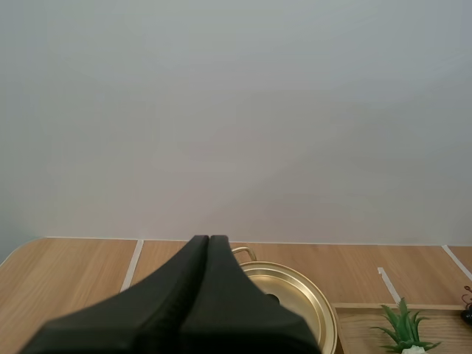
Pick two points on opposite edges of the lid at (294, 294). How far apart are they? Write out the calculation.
Physical size: about 13.7 cm
Endpoints: (261, 261), (336, 336)
Apparent size = sqrt((336 - 261)^2 + (336 - 261)^2) = 106 px
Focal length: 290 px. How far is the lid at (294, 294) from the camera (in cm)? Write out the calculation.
Distance = focal length * physical size / apparent size = 290 * 13.7 / 106 = 37.5 cm
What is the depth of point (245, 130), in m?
0.439
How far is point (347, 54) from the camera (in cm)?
38.1
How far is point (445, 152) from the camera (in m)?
0.470
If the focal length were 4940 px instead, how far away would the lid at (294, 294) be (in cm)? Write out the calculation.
Distance = focal length * physical size / apparent size = 4940 * 13.7 / 106 = 638.5 cm
